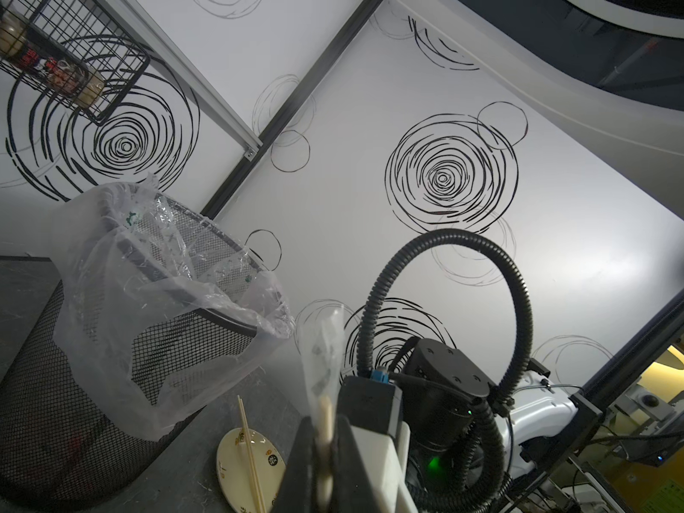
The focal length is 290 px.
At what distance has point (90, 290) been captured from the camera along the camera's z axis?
205 mm

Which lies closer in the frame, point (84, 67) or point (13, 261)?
point (84, 67)

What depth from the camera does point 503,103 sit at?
76.9 cm

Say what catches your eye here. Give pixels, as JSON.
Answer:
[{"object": "black mesh bin", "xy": [47, 400]}]

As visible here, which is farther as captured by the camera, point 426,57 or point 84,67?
point 426,57

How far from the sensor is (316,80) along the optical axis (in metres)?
0.809

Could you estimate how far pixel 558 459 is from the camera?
16.10 inches

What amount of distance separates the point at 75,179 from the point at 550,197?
102.2 cm

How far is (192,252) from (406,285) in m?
0.535

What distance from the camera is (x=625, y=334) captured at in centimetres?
71.1

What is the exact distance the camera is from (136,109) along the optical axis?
494mm

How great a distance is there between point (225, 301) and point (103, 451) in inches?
7.68

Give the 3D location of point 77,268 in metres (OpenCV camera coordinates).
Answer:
(-0.209, 0.009, 0.211)

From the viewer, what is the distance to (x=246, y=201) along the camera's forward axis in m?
0.831

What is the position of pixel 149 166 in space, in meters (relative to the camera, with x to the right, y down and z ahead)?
(-0.413, -0.179, 0.586)

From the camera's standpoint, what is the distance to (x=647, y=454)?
1.794ft

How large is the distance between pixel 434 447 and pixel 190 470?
0.383 m

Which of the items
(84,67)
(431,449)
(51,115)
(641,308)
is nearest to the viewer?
(431,449)
